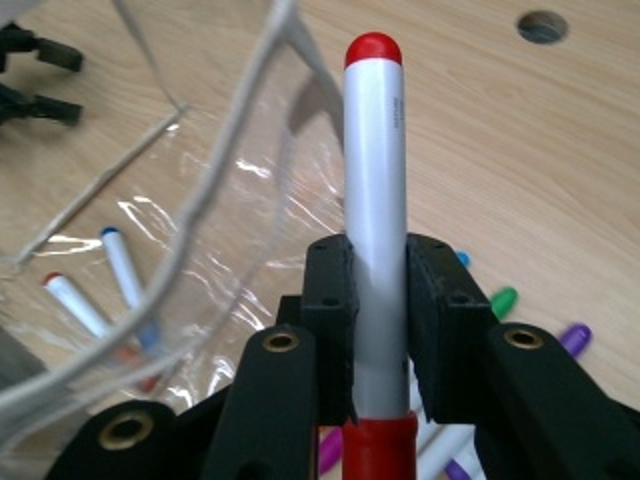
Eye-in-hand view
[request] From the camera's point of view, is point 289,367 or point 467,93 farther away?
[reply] Point 467,93
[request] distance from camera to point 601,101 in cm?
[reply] 37.7 cm
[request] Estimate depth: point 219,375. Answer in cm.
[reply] 31.6 cm
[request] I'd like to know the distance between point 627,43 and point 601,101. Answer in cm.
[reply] 8.1 cm
